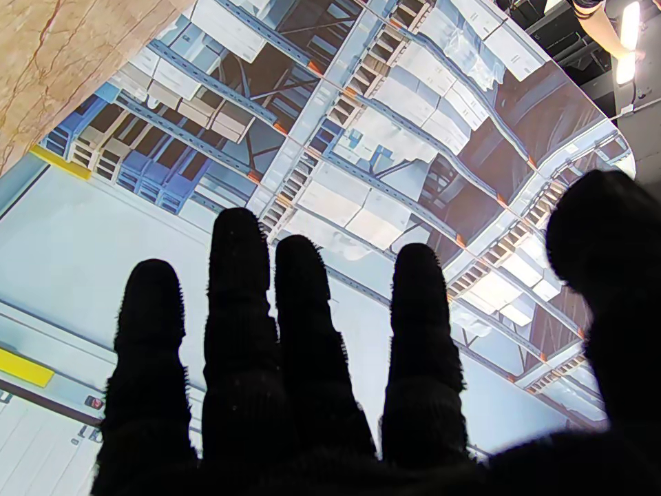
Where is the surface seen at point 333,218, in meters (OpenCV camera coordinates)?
(0.004, -0.045, 0.564)

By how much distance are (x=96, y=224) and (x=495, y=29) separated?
1003 mm

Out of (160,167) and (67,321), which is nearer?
(67,321)

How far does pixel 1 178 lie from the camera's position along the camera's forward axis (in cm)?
39.7

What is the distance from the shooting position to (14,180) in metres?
0.403

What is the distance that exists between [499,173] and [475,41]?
347 mm

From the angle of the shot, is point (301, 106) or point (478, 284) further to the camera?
point (478, 284)

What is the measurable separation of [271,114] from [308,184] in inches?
4.82

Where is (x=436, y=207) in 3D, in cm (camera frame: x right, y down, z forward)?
(18.7, -7.2, 67.3)

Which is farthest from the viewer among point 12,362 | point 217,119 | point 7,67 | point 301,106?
point 301,106

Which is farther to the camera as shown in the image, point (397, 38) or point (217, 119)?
point (397, 38)

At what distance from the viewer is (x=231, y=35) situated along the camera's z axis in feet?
1.897

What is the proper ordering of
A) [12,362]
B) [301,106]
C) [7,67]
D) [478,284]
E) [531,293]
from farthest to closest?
[531,293]
[478,284]
[301,106]
[12,362]
[7,67]

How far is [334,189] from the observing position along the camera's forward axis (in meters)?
0.577

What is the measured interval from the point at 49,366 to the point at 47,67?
0.299 m

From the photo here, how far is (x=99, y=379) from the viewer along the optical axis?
0.396m

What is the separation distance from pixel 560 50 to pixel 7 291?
518.0 centimetres

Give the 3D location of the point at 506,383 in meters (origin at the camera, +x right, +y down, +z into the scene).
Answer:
(0.301, 0.232, 0.656)

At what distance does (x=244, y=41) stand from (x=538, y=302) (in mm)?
704

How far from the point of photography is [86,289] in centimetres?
41.2

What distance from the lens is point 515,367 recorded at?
671mm

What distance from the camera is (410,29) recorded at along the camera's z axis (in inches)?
30.20

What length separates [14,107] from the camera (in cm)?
33.4
